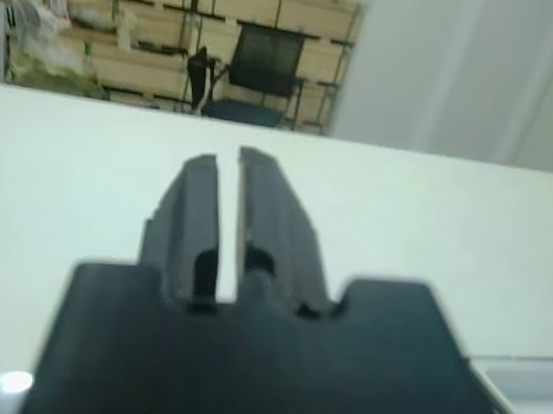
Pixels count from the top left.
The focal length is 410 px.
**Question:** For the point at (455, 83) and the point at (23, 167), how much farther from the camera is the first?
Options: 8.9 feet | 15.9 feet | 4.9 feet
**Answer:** 8.9 feet

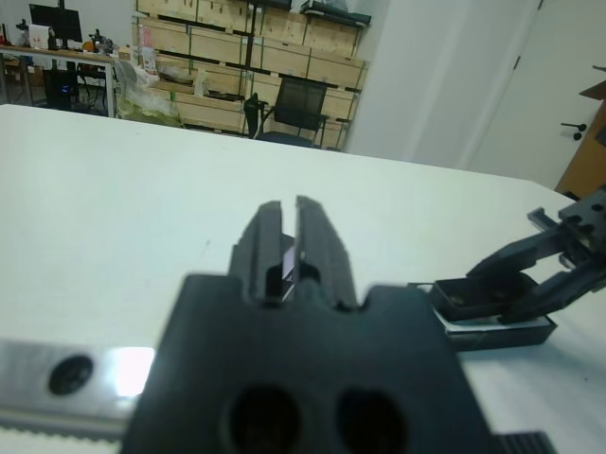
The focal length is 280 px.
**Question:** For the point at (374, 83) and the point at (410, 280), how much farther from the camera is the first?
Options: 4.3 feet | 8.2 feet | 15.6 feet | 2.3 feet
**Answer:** 8.2 feet

